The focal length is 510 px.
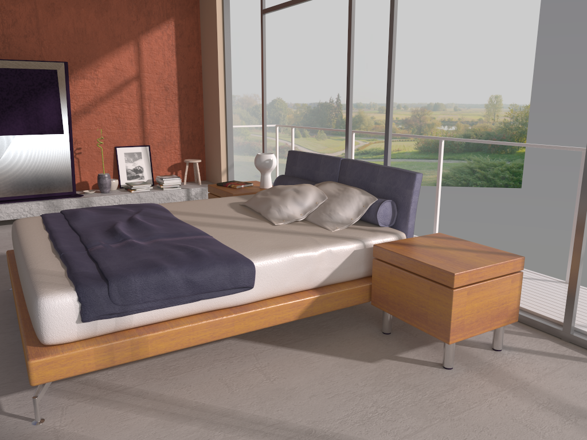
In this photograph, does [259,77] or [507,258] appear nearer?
[507,258]

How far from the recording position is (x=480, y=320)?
107 inches

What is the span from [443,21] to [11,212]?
802 inches

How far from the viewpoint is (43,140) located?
5.89m

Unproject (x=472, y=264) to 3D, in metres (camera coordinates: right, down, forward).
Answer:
(0.94, 0.23, 2.68)

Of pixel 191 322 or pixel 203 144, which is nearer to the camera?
pixel 191 322

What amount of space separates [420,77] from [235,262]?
21424mm

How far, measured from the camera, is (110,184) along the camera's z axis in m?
6.45

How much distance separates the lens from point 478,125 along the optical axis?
2236 cm

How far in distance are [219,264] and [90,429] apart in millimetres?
949

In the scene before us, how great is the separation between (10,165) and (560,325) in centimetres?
565

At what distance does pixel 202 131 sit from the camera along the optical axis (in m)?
7.32

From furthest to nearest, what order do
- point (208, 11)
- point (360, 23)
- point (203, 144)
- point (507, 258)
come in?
point (360, 23)
point (203, 144)
point (208, 11)
point (507, 258)

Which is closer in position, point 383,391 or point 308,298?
point 383,391

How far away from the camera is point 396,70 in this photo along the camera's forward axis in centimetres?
2235

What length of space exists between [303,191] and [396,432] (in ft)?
6.32

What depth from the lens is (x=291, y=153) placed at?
4.71 m

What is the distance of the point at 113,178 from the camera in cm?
681

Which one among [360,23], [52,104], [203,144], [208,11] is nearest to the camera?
[52,104]

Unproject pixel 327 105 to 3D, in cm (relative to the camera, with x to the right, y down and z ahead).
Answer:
(155, -520, 2311)

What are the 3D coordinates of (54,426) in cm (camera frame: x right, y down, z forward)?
(-106, 91, 224)

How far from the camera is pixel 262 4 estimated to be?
5761mm

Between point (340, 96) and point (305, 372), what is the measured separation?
21.3m
